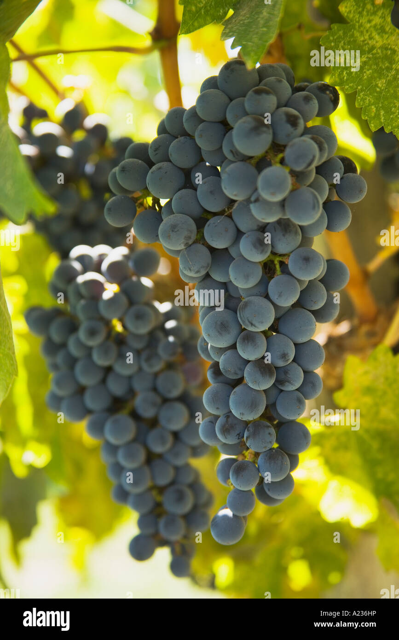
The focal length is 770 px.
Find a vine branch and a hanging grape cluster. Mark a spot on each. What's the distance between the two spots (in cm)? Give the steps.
Vine branch: pixel (89, 50), depth ≈ 42.6 cm
Hanging grape cluster: pixel (130, 390), depth ≈ 42.6 cm
Offset across the image ≈ 19.0 cm
Depth offset = 42.6 − 42.6 = 0.0 cm
Straight-line distance = √(offset across the image² + depth offset²) = √(19.0² + 0.0²) = 19.0 cm
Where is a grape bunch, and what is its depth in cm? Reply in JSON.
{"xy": [251, 259], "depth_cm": 29.5}
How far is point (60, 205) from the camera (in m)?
0.477
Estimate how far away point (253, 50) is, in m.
0.286
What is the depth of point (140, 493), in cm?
41.8
